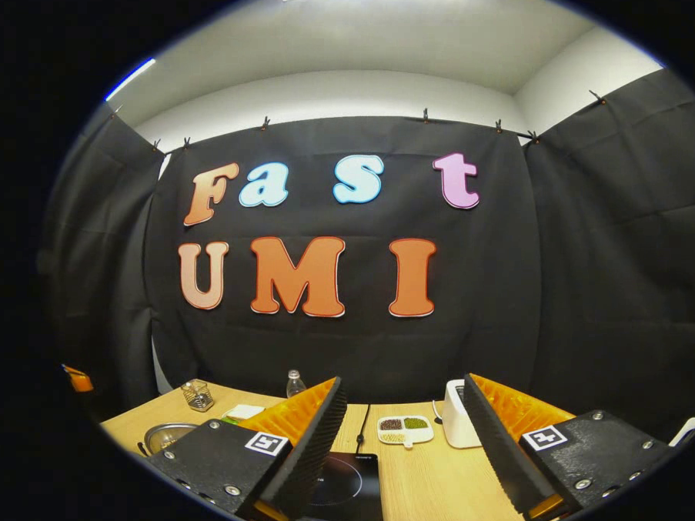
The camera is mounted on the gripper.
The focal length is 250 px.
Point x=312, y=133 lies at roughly 98 centimeters from the camera.
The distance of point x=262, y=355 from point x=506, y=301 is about 98 centimeters.
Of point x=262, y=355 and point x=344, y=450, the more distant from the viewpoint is point x=262, y=355.
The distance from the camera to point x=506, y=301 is 78 centimeters.
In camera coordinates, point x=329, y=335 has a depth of 85 centimeters.
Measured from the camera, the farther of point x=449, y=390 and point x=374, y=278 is point x=374, y=278.
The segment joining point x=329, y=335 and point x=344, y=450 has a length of 47 centimeters.
